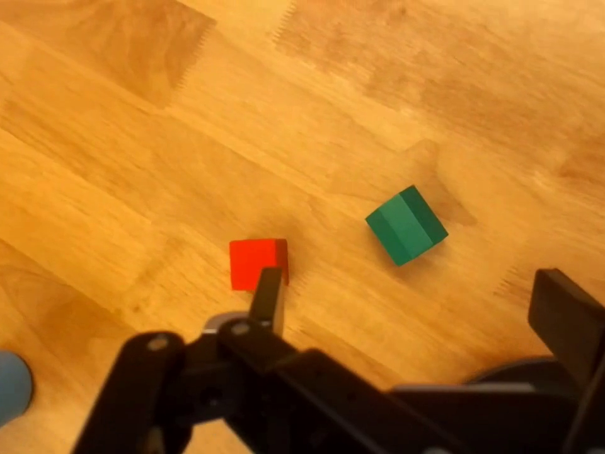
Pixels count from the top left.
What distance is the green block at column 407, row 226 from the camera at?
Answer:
Roughly 27.5 cm.
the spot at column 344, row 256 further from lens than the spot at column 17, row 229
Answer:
no
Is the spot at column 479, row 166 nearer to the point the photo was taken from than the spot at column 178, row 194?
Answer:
yes
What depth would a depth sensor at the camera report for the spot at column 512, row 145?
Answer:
Estimated at 29.8 cm.
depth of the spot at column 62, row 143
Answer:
37.5 cm, roughly.
